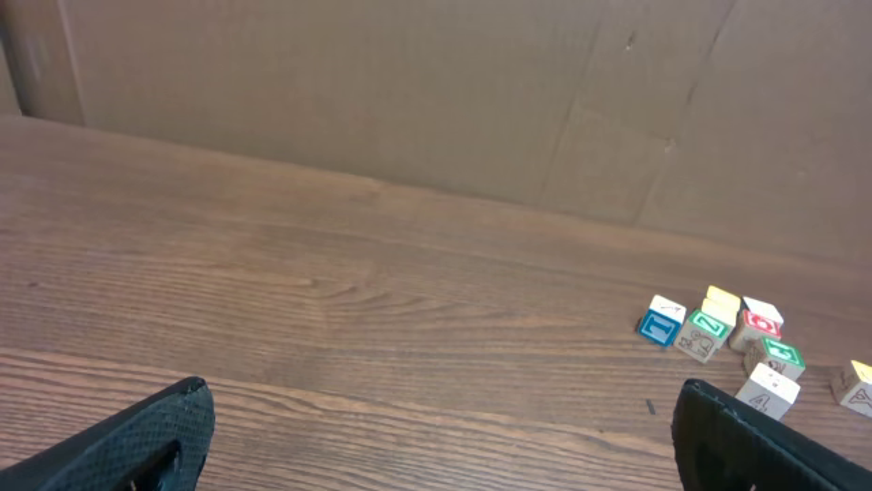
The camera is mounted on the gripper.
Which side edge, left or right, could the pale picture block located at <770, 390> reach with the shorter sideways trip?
right
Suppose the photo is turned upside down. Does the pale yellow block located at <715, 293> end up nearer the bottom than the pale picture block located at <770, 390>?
yes
